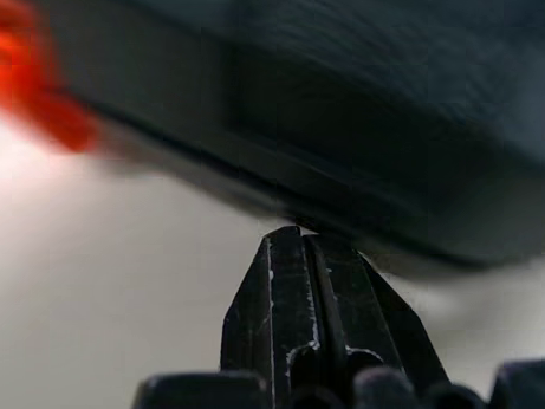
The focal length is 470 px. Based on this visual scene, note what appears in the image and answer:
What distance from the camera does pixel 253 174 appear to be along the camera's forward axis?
87 millimetres

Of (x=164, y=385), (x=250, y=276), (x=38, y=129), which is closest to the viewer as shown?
(x=164, y=385)

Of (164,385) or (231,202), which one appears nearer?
(164,385)

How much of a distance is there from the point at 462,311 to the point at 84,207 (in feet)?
0.284

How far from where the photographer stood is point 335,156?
69 millimetres

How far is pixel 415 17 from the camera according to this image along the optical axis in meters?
0.064

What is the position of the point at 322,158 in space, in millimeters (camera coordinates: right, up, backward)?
(7, 7, -70)

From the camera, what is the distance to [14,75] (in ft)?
0.307

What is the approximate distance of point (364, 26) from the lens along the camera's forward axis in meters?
0.067

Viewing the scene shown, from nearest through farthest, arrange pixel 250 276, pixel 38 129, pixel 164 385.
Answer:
pixel 164 385
pixel 250 276
pixel 38 129

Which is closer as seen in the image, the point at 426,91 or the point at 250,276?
the point at 426,91

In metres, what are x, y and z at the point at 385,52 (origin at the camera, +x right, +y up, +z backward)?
(0.016, 0.021, -0.066)

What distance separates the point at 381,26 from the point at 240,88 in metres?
0.022

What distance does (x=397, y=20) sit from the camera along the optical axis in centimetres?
6.6

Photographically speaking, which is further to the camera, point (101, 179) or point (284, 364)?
point (101, 179)

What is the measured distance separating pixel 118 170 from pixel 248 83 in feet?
0.175

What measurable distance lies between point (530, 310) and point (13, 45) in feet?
0.382

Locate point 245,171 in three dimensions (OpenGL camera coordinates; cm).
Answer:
(-0.5, 0.6, -8.8)

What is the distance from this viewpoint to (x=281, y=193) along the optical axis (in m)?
0.088

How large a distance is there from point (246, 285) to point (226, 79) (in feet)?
0.114

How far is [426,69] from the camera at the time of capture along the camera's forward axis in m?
0.065

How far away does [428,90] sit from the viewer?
0.064 meters

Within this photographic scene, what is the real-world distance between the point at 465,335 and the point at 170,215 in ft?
0.217
